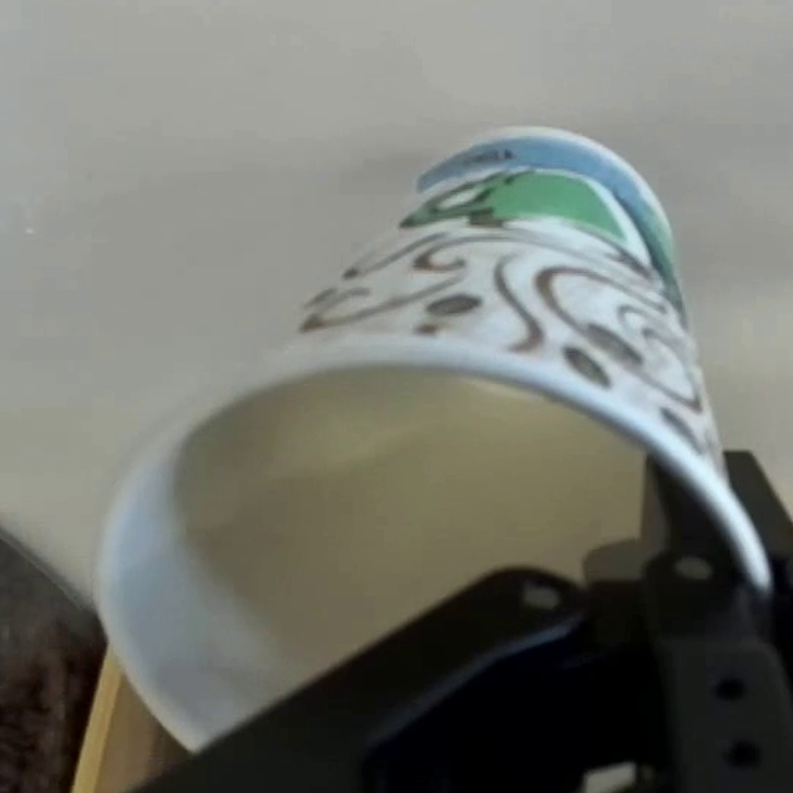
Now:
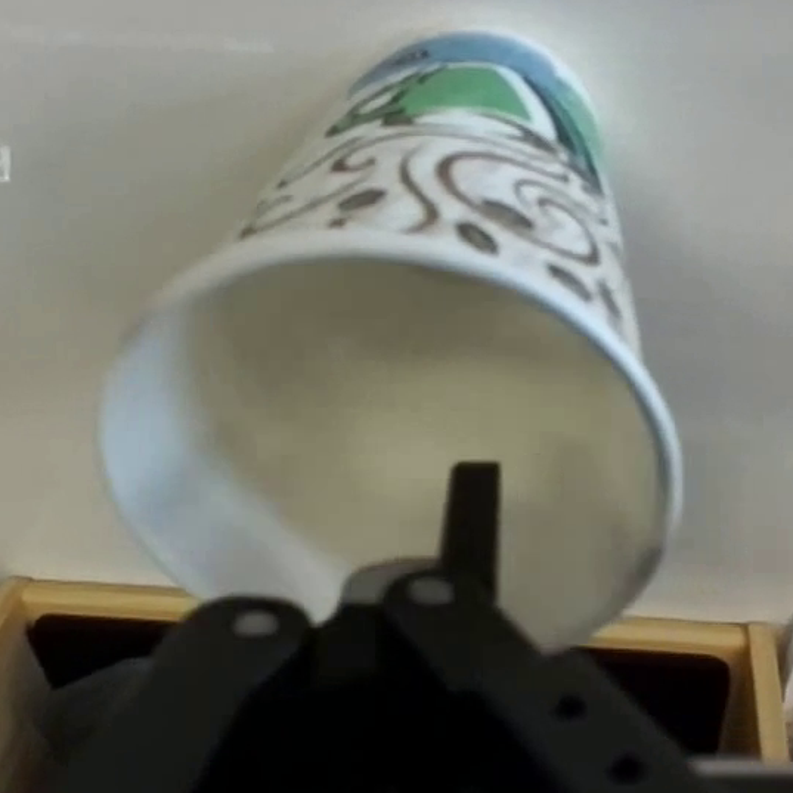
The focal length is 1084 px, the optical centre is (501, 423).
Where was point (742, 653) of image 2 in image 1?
hidden
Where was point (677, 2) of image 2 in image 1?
[661, 24]
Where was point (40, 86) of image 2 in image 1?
[104, 183]
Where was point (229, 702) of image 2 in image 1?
on the gripper
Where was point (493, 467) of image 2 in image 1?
moved
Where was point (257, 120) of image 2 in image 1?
[301, 180]
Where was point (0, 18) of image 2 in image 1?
[61, 132]
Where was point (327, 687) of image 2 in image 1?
on the gripper
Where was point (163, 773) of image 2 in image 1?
on the gripper
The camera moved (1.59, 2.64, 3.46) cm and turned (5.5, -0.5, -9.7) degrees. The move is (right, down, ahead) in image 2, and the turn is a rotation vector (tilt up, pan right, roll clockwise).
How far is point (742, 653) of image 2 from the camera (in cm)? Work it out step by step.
Match in image 1: hidden, so can't triangulate
Depth by eye ≈ 34.4 cm
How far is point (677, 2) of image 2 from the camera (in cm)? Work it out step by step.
Match in image 1: (661, 24)
Lens distortion: small
Without the rotation = (661, 24) rotated by (-5.5, 0.5, 9.7) degrees = (721, 170)
Parallax in y = 170 − 2 = 168 px
Pixels from centre = 170 − 423 = -253 px
Depth = (focal length × move down − pixels from centre × move ahead) / parallax = (1084 × 2.64 − (-253) × 3.46) / 168 = (2861.76 − (-875.38)) / 168 = 3737.14 / 168 = 22.2 cm
